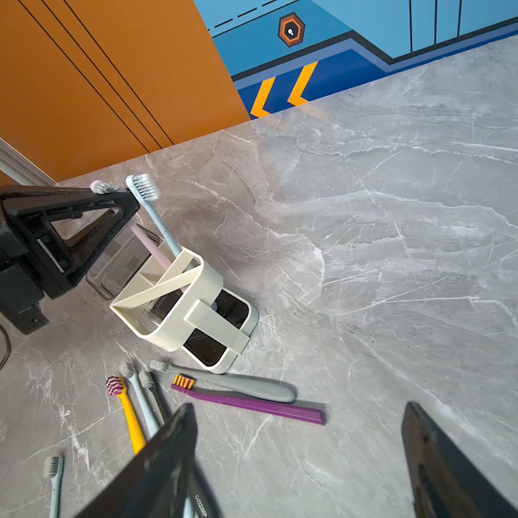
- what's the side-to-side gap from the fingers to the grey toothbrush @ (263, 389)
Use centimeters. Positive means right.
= -3.8
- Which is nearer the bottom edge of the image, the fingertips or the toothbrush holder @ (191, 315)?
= the fingertips
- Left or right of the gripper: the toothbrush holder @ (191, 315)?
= left
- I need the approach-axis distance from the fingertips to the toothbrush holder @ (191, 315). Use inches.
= 5.6
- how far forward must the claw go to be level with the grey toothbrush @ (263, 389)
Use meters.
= 0.144
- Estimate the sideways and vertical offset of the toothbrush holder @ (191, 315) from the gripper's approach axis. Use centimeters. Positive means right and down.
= -9.7, 7.3
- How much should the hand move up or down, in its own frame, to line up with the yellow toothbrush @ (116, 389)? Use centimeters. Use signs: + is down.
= 19.9
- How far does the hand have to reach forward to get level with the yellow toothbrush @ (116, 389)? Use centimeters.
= 17.5
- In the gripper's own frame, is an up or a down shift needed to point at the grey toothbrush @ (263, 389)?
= down
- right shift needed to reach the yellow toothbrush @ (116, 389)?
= no
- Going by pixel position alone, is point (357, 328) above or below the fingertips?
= above
